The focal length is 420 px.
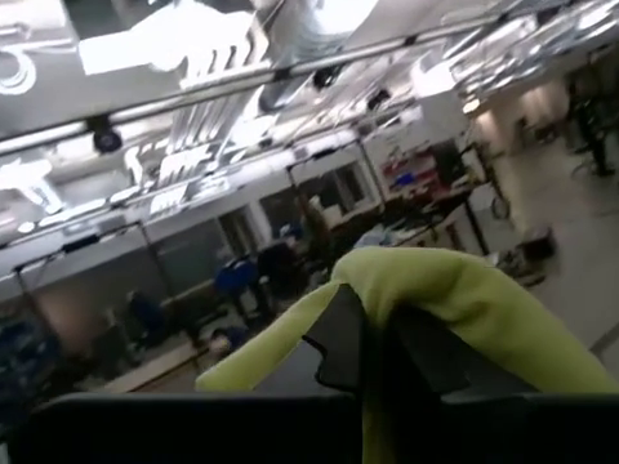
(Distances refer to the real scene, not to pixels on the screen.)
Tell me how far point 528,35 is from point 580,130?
1200 millimetres

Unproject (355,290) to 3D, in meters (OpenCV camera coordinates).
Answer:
(0.011, 0.013, 0.095)

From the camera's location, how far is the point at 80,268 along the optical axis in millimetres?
4176

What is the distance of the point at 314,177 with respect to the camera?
4742 millimetres

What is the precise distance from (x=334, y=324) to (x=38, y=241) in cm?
475.1

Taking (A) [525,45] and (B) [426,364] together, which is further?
(A) [525,45]

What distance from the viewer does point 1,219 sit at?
12.950 ft

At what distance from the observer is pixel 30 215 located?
4015mm

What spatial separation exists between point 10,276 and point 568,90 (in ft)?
19.556

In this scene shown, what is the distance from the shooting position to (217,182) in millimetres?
4662

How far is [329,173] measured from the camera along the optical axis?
186.26 inches

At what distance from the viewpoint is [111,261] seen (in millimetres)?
4279

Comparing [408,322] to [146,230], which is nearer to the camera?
[408,322]

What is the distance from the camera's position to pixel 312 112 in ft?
14.863

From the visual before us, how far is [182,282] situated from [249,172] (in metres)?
1.381

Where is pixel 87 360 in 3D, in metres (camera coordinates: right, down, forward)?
(-1.948, 1.131, 3.791)

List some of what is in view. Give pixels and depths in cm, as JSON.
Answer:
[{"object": "neon-yellow shirt", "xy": [441, 290], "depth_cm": 8.3}]

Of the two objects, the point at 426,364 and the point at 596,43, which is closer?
the point at 426,364
